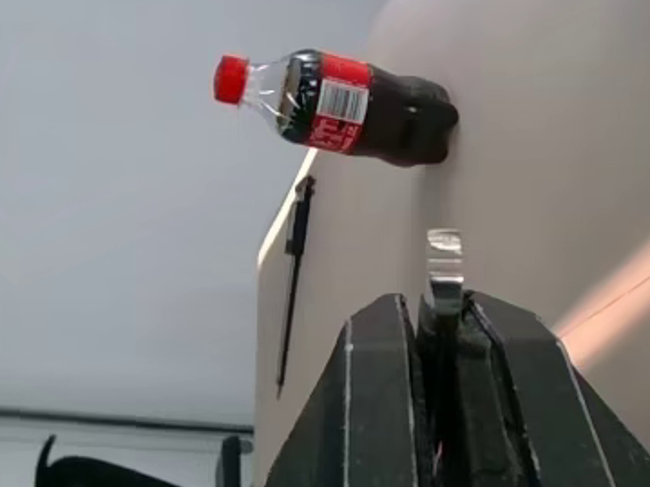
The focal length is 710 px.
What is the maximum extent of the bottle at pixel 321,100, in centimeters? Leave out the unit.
14.5
